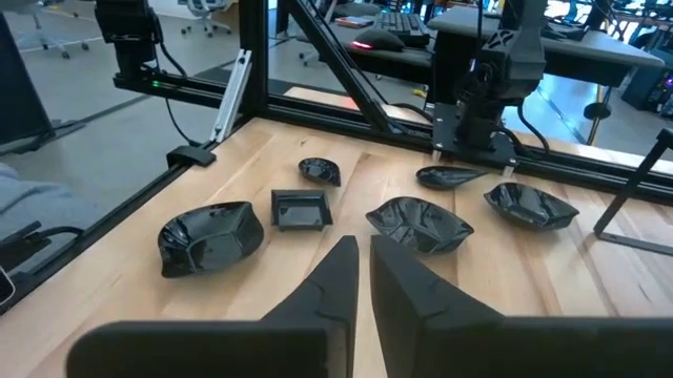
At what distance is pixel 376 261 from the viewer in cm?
9.4

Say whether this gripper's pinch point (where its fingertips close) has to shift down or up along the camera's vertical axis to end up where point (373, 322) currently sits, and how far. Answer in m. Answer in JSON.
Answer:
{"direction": "down", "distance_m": 0.088}

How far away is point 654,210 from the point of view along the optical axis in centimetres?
46.7

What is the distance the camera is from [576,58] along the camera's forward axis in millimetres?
686

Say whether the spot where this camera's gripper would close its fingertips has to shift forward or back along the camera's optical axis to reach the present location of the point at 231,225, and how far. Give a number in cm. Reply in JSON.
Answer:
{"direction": "forward", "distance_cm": 20.8}

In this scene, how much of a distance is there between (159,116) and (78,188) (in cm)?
92.6

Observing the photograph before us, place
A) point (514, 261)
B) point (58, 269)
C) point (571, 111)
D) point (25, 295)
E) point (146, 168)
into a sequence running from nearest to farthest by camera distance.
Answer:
point (25, 295)
point (58, 269)
point (514, 261)
point (146, 168)
point (571, 111)

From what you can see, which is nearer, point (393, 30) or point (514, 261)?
point (514, 261)

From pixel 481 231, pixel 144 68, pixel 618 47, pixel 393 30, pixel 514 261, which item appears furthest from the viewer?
pixel 393 30

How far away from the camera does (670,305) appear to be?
12.87 inches

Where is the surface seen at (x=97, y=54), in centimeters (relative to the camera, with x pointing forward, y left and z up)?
(343.7, 239.5, 139.8)

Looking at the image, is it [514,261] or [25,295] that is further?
[514,261]

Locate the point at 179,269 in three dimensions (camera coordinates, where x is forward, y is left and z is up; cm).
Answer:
(27.5, 12.5, -6.3)

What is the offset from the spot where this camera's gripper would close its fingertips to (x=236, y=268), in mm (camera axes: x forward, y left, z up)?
(197, 98, -50)

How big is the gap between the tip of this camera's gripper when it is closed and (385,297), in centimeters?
2.4

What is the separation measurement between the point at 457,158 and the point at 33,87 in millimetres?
2322

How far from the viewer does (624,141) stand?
2822mm

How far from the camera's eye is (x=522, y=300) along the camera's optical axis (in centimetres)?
31.1

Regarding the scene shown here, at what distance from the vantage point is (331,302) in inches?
2.50

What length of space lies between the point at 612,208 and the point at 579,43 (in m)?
0.50

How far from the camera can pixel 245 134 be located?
523 mm

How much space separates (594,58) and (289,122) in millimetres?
623

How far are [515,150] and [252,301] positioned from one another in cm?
45.9

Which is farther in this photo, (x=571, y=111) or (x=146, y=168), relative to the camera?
(x=571, y=111)

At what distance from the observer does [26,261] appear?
0.890ft

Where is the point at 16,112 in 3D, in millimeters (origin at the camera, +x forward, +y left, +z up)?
(1817, 1698, 423)

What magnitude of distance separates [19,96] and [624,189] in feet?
8.22
